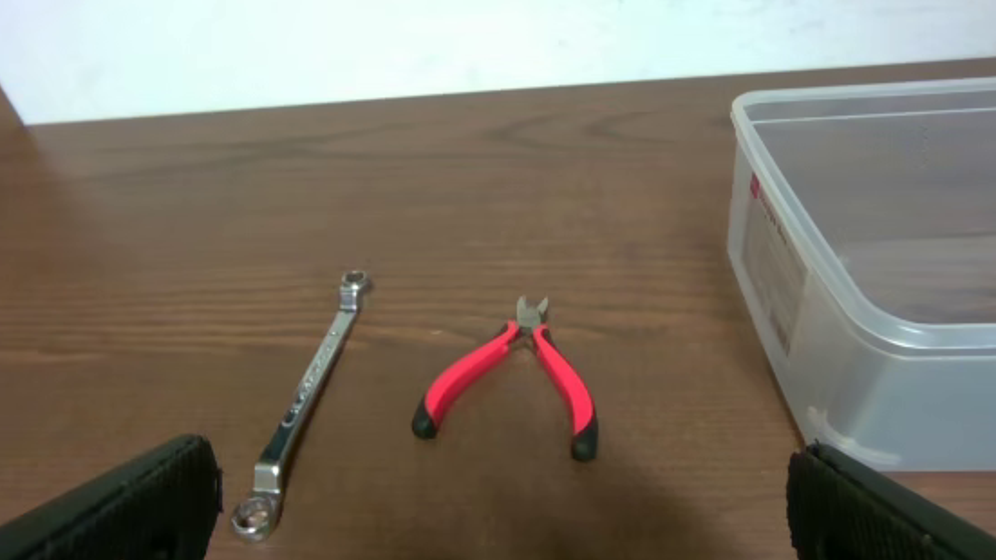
Prompt: If the wrench @ 257,510 rolls and bumps the red pliers @ 467,371, does the red pliers @ 467,371 get pushed right or left as the camera sees it?
Response: right

Prompt: If the arm adds an item to the right end of the row formed by the red pliers @ 467,371 and the wrench @ 257,510, which one does it go next to, the wrench @ 257,510 or the red pliers @ 467,371?
Response: the red pliers

